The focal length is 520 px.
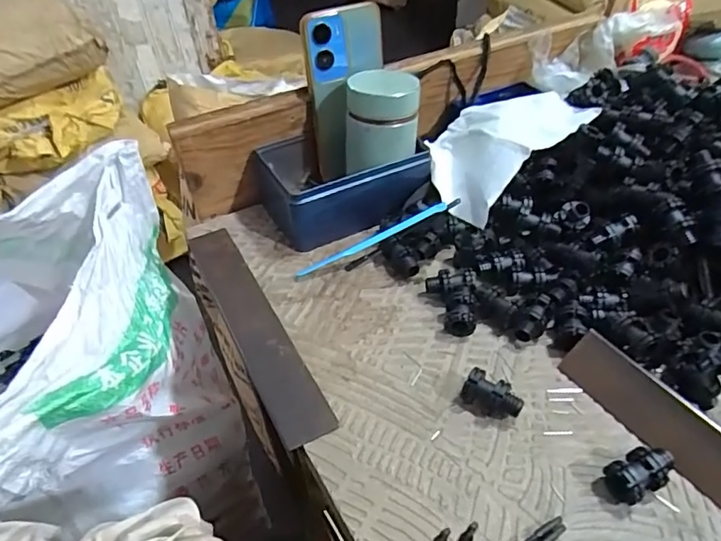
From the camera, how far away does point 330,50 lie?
1.544ft

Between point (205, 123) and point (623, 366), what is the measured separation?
38.5 centimetres

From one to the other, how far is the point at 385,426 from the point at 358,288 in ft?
0.432

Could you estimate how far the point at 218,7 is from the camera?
2.546 meters

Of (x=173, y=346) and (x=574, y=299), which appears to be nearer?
(x=574, y=299)

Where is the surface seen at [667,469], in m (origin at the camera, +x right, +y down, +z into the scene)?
(0.175, 0.114, 0.295)

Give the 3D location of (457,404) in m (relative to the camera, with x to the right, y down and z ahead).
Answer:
(0.065, 0.090, 0.347)

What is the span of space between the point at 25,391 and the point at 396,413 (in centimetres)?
32.0

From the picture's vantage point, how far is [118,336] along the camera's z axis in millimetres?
468

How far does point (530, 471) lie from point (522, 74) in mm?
469

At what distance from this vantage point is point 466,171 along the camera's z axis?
482 mm

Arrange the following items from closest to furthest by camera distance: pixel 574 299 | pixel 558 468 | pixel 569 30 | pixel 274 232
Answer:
pixel 558 468 < pixel 574 299 < pixel 274 232 < pixel 569 30

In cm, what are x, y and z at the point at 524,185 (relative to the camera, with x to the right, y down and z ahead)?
(15.0, -7.8, 47.3)

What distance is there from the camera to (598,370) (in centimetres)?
35.0

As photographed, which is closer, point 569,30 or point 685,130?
point 685,130

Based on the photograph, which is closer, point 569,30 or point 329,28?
point 329,28

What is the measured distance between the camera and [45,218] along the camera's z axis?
519mm

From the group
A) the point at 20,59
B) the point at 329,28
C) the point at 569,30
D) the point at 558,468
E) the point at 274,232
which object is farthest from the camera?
the point at 20,59

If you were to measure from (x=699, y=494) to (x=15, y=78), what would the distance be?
1.543 meters

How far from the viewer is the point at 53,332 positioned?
458 millimetres

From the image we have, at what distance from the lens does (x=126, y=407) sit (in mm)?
436

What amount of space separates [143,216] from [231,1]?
8.049 feet

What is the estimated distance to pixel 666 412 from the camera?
0.320 m
